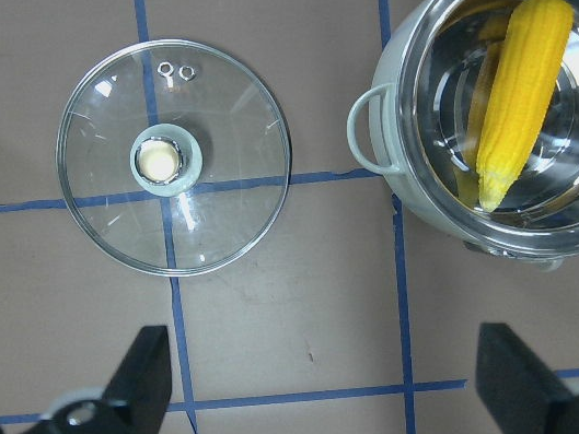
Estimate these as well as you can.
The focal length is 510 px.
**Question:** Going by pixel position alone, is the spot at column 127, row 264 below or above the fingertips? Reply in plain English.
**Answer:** In the image, the spot at column 127, row 264 is above the fingertips.

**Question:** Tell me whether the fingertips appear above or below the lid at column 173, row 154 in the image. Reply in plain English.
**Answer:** The fingertips appear below the lid at column 173, row 154 in the image.

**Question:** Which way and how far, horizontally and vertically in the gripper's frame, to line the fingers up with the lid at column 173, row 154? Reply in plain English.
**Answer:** To center the lid at column 173, row 154 on the tool axis, the gripper moves 4.7 inches to the left and 1.1 inches up.

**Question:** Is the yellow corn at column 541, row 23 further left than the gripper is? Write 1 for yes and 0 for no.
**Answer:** 0

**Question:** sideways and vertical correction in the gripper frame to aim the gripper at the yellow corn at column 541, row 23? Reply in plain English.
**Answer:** Move 7.4 inches to the right and 5.4 inches up.

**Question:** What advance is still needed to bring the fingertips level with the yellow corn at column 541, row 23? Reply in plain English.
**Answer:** It's 11.4 inches.

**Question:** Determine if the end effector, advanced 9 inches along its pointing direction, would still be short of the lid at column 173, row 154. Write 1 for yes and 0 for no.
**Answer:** 1

